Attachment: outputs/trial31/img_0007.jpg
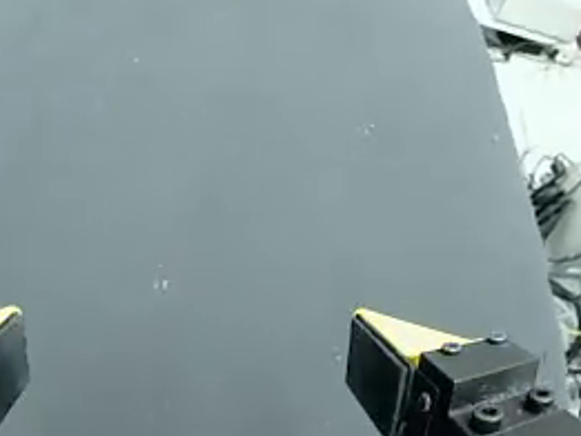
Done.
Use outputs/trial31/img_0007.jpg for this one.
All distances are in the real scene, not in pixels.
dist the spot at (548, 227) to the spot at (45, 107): 48 inches
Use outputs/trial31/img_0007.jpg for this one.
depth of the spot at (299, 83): 16 inches
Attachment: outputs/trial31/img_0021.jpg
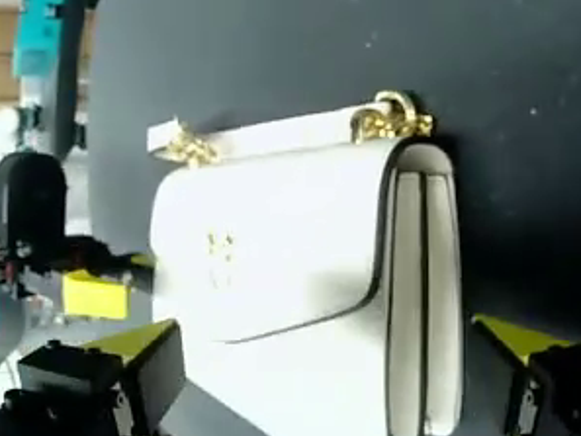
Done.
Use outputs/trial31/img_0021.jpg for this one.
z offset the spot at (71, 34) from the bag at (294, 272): 40 inches
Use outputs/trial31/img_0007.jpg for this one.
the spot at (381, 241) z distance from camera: 14 inches
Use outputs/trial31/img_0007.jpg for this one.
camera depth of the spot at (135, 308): 11 inches
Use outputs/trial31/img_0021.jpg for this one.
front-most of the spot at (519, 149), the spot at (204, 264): the spot at (519, 149)
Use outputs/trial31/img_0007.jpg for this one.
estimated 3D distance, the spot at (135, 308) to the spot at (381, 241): 7 inches
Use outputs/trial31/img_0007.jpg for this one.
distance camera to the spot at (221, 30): 17 inches
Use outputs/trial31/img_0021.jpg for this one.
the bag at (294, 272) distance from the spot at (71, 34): 56 inches
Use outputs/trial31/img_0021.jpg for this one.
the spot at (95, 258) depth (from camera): 12 inches
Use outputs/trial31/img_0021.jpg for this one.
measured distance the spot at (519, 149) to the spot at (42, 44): 58 inches
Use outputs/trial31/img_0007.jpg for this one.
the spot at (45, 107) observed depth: 14 inches
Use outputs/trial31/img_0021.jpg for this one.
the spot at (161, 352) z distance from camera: 4 inches
